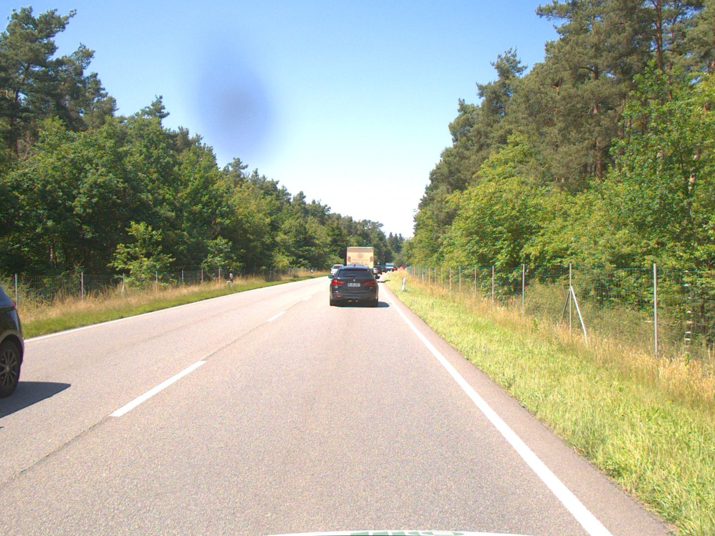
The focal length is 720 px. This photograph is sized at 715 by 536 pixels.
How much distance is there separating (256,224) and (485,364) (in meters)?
56.3

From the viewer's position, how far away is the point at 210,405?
795cm

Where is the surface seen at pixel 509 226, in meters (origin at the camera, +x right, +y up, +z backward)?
(7.90, 2.04, -37.31)

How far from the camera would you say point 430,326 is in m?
18.4

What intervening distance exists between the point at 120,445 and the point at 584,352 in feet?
27.1

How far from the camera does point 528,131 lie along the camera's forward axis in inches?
1863

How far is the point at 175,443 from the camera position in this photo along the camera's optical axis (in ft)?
20.4

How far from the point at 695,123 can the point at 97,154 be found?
34158 millimetres

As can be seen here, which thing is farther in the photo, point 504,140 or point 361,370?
point 504,140

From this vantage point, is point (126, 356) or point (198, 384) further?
point (126, 356)

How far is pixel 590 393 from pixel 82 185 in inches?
1546

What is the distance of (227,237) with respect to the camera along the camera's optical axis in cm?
6263

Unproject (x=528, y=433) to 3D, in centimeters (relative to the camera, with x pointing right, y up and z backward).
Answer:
(161, -148, -675)

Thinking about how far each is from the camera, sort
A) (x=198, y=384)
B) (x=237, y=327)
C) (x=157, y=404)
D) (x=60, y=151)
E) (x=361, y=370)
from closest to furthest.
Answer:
(x=157, y=404), (x=198, y=384), (x=361, y=370), (x=237, y=327), (x=60, y=151)

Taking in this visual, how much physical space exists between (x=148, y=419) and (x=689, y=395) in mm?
5984

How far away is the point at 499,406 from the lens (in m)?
7.95

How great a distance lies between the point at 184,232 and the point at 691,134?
159 feet

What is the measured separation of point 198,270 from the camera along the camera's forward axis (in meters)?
55.1

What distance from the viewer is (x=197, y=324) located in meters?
18.3

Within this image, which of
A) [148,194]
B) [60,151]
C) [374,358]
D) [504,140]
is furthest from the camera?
[504,140]

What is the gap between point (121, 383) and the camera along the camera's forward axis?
363 inches

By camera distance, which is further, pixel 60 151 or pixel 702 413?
pixel 60 151

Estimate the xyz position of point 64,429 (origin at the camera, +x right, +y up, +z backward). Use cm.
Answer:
(-271, -142, -673)
